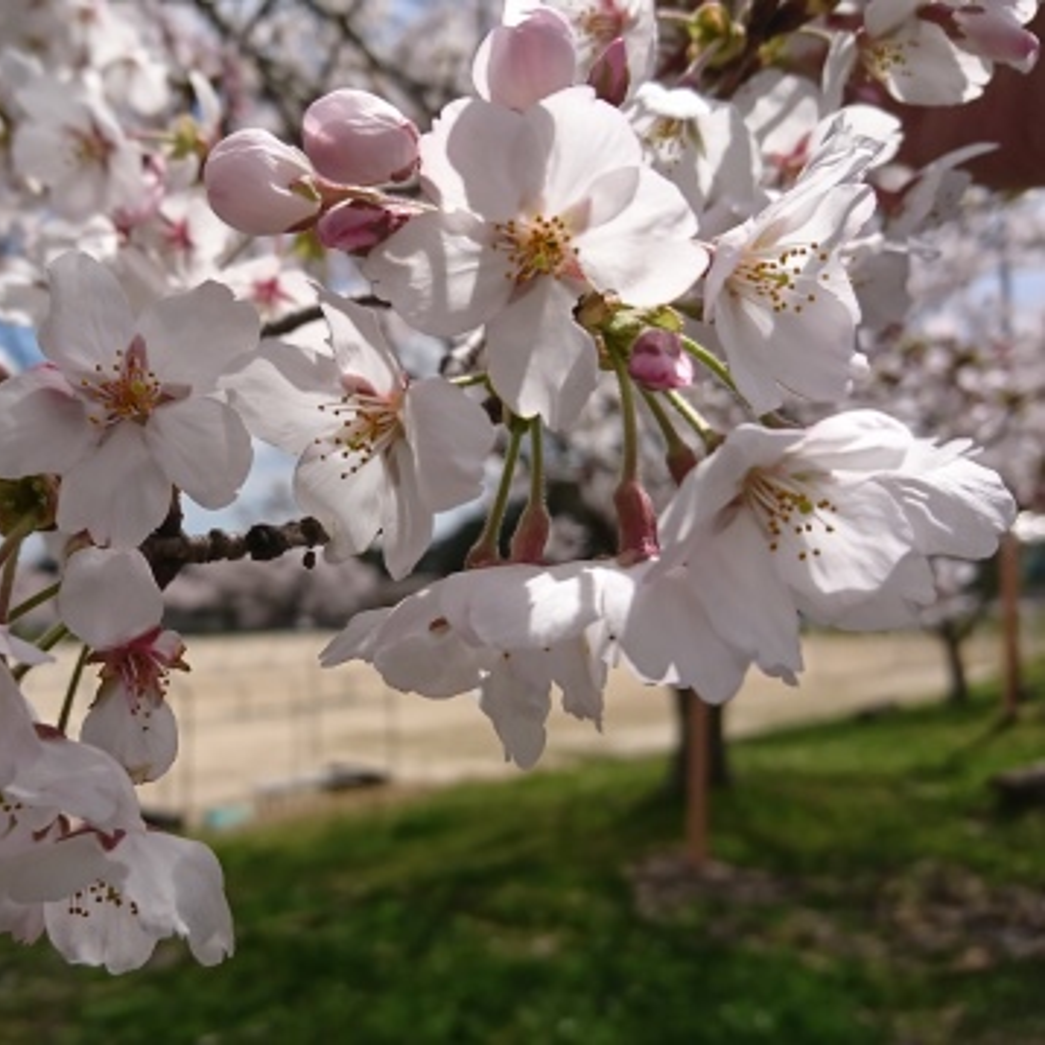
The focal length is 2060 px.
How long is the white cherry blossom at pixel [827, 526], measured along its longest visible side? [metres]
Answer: Around 0.039 m, longest side.
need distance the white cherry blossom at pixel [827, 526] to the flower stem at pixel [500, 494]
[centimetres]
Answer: Looks like 3.8 cm.
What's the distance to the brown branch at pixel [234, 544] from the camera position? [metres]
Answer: 0.246 m from the camera.
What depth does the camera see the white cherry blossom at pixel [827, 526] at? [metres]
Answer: Looks like 0.225 m.
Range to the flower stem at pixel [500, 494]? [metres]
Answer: Close to 0.242 m.
